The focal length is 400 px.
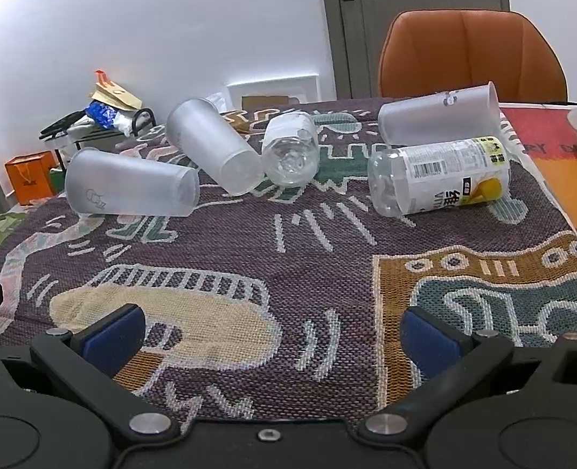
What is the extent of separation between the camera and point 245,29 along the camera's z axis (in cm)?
171.6

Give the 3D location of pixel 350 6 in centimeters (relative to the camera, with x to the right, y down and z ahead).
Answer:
(28.8, -100.9, 157.5)

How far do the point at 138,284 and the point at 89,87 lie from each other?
6.944 feet

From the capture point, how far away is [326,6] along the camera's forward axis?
159.3cm

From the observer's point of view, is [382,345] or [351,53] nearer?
[382,345]

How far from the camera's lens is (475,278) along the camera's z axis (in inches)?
10.66

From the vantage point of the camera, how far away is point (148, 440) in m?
0.053

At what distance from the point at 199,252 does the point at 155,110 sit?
1.893 metres

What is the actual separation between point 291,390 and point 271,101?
1.781 m

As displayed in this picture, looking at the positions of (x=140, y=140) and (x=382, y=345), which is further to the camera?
(x=140, y=140)

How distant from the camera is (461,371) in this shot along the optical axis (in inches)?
2.89

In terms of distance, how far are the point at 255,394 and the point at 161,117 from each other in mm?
2056

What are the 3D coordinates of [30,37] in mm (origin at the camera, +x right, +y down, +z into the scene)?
(-1537, -1163, 1824)

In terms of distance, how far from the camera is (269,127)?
456 millimetres

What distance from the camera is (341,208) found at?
1.281 feet

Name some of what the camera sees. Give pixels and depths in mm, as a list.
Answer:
- yellow label [437, 173]: 323 mm

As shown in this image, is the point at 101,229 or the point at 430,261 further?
the point at 101,229

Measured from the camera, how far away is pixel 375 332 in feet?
0.837
